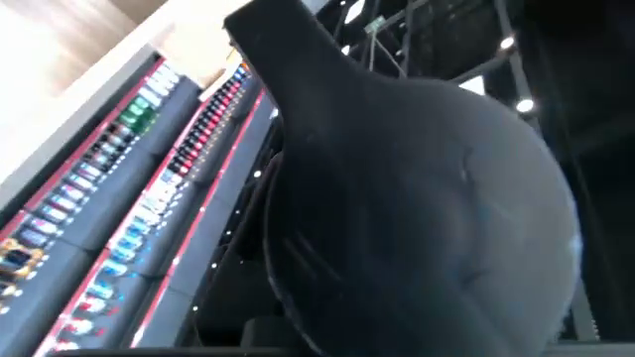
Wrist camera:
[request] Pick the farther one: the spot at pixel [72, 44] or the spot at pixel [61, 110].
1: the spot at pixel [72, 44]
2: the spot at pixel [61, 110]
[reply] 1: the spot at pixel [72, 44]
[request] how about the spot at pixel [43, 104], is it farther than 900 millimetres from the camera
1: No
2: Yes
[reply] 1: No
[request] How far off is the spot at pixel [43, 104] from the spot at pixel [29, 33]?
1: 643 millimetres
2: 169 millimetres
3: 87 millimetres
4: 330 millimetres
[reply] 2: 169 millimetres
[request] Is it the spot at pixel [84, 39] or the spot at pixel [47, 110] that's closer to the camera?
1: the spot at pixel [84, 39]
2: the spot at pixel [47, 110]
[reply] 2: the spot at pixel [47, 110]
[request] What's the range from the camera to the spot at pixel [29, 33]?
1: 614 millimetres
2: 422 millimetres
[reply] 1: 614 millimetres
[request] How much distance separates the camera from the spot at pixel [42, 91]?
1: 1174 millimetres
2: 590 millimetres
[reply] 2: 590 millimetres
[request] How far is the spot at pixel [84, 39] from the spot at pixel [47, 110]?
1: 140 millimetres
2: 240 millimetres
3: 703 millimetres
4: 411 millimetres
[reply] 2: 240 millimetres
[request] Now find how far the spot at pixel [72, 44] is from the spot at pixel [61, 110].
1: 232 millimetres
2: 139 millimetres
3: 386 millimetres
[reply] 1: 232 millimetres
